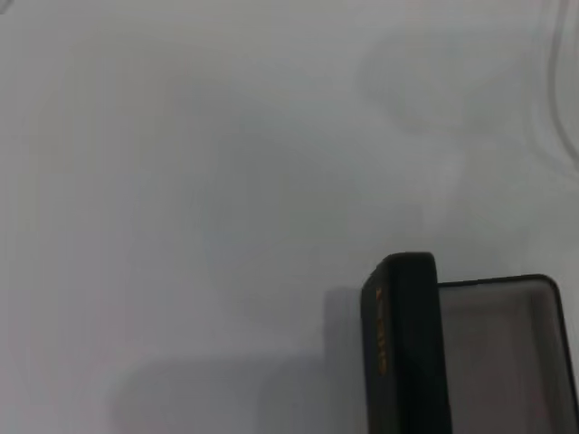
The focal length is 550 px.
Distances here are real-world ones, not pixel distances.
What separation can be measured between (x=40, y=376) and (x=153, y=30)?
33.0 cm

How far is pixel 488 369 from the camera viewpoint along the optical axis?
47.6 centimetres

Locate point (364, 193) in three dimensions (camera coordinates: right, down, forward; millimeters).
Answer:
(72, -22, 493)

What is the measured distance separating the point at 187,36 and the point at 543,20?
338 mm

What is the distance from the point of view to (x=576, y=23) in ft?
1.714

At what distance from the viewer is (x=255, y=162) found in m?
0.502

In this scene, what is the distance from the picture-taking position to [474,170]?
49.6 cm

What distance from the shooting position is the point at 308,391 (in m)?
0.458

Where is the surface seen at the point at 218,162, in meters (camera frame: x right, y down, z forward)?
(-0.059, -0.052, 0.502)

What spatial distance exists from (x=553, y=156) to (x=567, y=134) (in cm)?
2.6

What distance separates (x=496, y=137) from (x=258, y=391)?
0.307m

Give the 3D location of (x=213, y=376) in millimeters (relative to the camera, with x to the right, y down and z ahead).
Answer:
(-58, 132, 461)

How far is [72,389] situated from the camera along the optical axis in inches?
18.22

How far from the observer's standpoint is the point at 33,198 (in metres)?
0.501

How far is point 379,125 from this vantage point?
0.507 metres

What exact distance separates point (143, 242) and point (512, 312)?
1.076 feet

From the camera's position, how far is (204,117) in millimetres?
512

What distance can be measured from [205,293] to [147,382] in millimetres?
87
